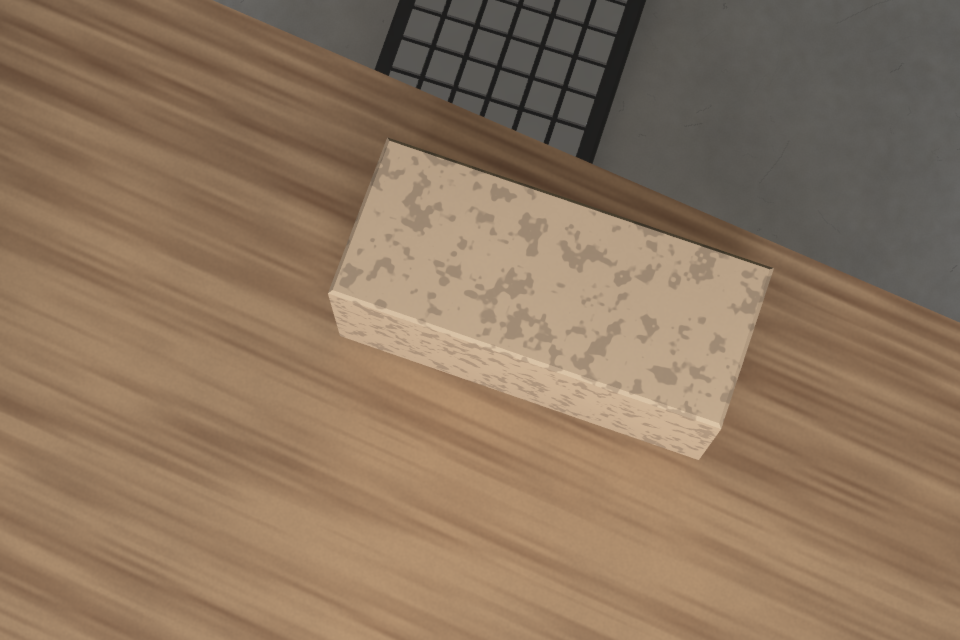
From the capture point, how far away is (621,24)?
108.6cm

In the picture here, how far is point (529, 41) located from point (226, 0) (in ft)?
0.57

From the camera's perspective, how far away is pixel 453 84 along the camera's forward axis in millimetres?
1076

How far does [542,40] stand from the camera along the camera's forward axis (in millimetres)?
1084

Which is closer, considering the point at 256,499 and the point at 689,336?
the point at 689,336

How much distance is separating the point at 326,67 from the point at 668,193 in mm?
639

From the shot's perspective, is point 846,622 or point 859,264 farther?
point 859,264

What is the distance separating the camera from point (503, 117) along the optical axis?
3.511ft

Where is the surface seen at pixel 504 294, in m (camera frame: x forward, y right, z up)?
(0.401, 0.005, 0.005)

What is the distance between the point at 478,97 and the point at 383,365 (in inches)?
25.63

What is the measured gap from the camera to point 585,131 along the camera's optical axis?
1.07 metres

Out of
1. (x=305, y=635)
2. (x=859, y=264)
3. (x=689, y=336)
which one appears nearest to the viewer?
(x=689, y=336)

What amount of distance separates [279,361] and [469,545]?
5.9 cm

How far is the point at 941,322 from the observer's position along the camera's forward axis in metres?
0.44

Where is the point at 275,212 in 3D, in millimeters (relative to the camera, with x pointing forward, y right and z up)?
(447, -47, 24)

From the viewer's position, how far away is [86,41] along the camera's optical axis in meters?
0.46

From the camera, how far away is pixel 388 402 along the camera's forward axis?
1.434ft

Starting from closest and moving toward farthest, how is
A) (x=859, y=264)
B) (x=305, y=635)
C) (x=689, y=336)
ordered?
(x=689, y=336)
(x=305, y=635)
(x=859, y=264)

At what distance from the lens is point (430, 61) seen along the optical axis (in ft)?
3.54

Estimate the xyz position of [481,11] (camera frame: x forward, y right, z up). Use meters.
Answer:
(1.087, 0.001, 0.171)

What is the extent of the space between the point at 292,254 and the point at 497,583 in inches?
3.44

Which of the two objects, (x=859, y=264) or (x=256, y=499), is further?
(x=859, y=264)

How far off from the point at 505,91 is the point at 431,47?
4.9 cm
